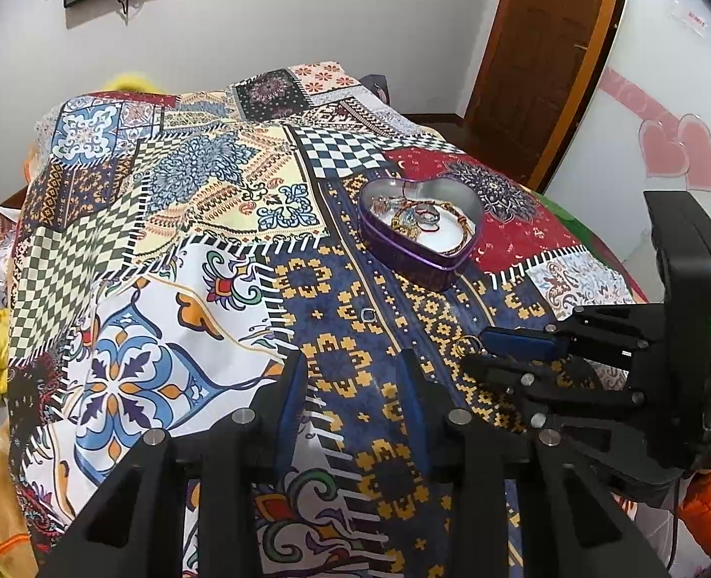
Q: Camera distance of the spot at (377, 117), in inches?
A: About 19.9 in from the camera.
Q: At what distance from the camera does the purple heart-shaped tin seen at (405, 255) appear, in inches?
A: Looks like 8.1 in.
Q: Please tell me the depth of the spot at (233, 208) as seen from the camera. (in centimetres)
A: Its depth is about 23.3 cm.
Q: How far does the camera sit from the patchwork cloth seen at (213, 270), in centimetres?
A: About 18.3 cm.
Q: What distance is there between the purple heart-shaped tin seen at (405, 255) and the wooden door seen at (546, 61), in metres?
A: approx 1.790 m
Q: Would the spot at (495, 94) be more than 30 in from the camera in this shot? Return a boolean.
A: True
